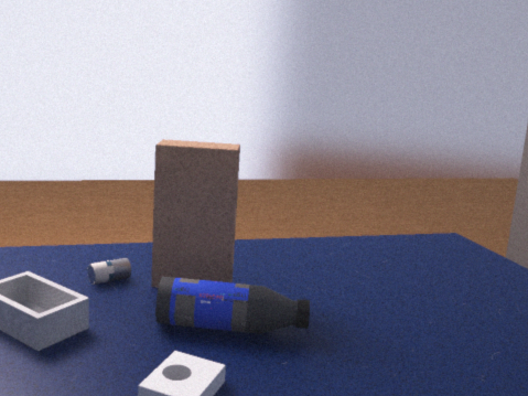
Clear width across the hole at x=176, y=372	26 mm
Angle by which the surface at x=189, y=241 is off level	90°
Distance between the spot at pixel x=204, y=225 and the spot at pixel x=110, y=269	135 mm
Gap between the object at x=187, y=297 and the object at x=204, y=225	63 mm
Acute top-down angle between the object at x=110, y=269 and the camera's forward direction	50°
